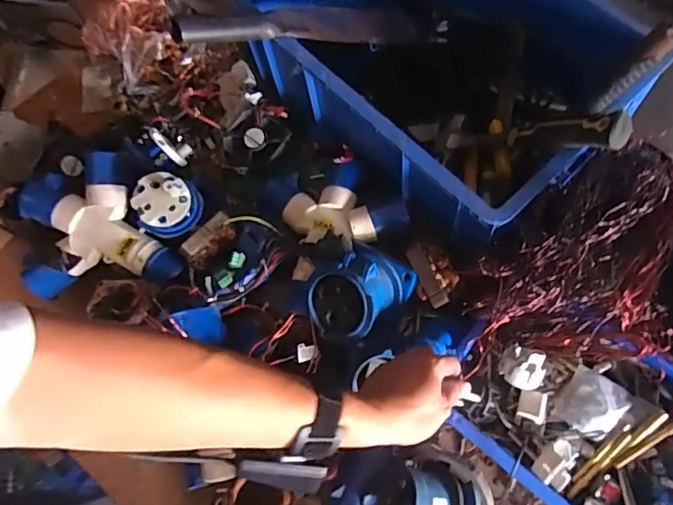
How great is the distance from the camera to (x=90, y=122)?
2.861ft

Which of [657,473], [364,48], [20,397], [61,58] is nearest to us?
[20,397]

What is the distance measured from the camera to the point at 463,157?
0.703m

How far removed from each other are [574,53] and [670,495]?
22.76 inches

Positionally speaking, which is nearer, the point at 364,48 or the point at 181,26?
the point at 181,26

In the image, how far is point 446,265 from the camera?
2.016 feet

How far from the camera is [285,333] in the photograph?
0.611 meters

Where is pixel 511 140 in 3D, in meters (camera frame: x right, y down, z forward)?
(0.215, -0.138, 0.598)

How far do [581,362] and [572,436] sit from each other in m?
0.081

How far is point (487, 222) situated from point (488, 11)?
433 mm

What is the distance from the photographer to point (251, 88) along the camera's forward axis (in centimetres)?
80.0

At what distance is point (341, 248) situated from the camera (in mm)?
638

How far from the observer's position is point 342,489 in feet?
1.877

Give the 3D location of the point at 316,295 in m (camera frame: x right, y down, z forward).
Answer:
(-0.021, 0.051, 0.606)

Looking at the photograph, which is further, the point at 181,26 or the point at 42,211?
the point at 42,211

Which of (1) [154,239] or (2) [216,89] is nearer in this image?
(1) [154,239]

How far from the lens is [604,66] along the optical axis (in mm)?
655

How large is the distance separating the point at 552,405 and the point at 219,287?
0.425m

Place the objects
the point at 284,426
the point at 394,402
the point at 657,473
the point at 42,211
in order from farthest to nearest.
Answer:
the point at 42,211 → the point at 657,473 → the point at 394,402 → the point at 284,426

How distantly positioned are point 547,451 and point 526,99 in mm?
511

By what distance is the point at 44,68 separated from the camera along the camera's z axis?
4.280ft

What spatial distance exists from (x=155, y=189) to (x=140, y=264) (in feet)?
0.330

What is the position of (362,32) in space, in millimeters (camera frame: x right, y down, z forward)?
(39, -313, 715)
